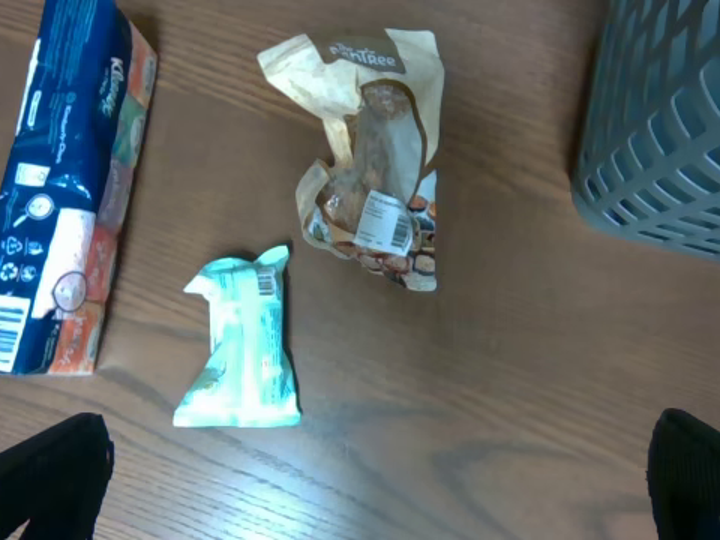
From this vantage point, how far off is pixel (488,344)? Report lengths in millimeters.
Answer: Approximately 375 mm.
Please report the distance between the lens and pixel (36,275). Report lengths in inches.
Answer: It's 11.8 in away.
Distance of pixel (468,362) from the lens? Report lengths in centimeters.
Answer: It's about 37.2 cm away.
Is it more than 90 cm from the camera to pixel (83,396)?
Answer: No
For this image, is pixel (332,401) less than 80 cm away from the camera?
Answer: Yes
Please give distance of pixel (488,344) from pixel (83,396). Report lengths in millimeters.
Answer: roughly 308 mm
